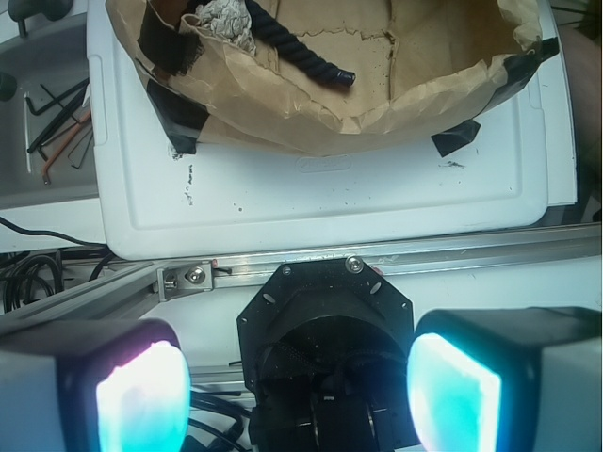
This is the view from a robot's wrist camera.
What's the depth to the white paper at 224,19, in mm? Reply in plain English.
The estimated depth of the white paper at 224,19 from the camera is 231 mm.
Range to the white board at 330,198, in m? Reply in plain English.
The white board at 330,198 is at a depth of 0.28 m.
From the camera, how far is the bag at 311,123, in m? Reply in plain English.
The bag at 311,123 lies at roughly 0.15 m from the camera.
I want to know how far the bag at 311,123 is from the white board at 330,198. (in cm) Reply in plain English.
The bag at 311,123 and the white board at 330,198 sit about 13 cm from each other.
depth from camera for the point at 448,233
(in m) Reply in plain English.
In this image, the depth of the point at 448,233 is roughly 0.28 m.
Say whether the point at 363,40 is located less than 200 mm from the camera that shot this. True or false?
False.
